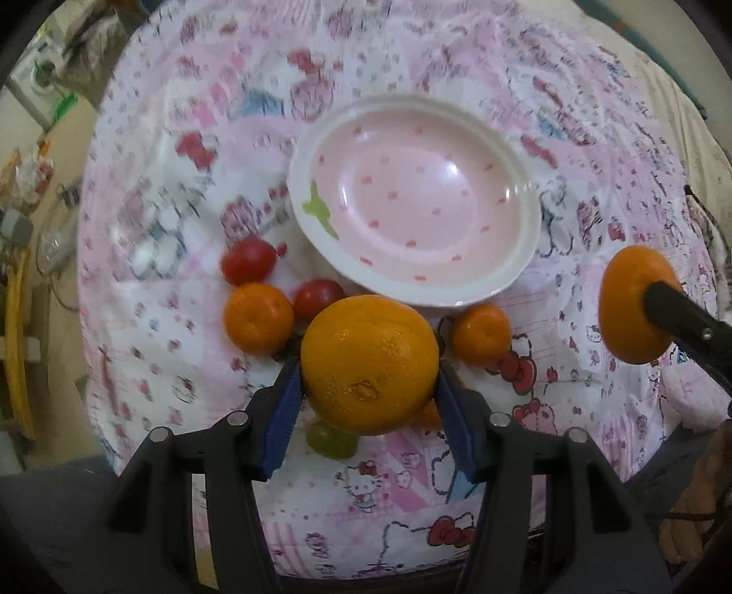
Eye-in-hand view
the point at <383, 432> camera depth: 10 centimetres
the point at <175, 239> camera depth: 17 centimetres
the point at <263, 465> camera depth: 6 centimetres
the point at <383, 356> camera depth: 10 centimetres
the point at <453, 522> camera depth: 15 centimetres
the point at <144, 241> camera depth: 16 centimetres
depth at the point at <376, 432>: 10 centimetres
